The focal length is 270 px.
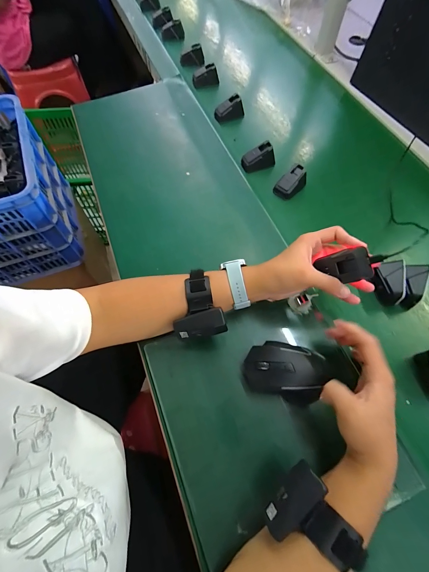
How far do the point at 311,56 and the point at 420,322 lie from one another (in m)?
0.80

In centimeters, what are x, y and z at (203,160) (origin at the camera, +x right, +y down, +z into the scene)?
(-2.4, -27.2, 57.9)

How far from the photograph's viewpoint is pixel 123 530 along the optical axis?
1.027ft

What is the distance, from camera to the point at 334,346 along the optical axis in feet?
1.36

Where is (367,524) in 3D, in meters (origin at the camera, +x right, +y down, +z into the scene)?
(0.146, 0.227, 0.255)

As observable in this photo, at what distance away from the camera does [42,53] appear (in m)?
1.28

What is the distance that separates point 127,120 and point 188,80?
0.23 meters

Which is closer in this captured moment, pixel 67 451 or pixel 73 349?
pixel 73 349

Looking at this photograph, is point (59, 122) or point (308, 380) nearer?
point (308, 380)

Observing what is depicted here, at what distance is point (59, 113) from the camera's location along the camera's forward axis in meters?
1.21

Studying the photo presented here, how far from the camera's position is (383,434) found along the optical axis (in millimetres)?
267

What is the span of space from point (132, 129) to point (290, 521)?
760 millimetres

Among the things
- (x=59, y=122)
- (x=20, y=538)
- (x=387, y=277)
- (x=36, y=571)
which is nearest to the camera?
(x=36, y=571)

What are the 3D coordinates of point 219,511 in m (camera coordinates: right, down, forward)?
(0.007, 0.310, 0.368)

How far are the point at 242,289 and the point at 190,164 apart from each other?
13.62 inches

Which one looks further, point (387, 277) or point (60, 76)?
point (60, 76)

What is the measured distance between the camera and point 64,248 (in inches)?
30.43

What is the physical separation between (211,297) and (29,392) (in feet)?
0.77

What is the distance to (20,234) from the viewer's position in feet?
2.22

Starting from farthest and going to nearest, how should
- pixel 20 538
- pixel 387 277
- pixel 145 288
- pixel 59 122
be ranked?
pixel 59 122
pixel 387 277
pixel 145 288
pixel 20 538

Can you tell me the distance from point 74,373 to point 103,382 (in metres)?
0.06

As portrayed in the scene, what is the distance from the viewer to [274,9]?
0.87 meters

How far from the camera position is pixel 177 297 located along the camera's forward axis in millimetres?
380
